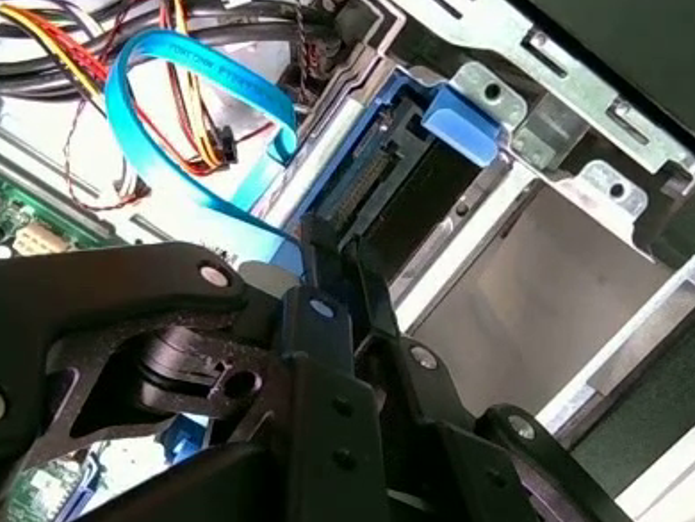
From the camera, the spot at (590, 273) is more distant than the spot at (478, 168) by four centimetres.
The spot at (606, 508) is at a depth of eleven centimetres.
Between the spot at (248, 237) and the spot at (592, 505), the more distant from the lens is the spot at (248, 237).
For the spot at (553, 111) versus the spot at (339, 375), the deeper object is the spot at (553, 111).
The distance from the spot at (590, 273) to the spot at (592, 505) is eleven centimetres.
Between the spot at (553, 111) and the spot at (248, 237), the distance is seven centimetres.
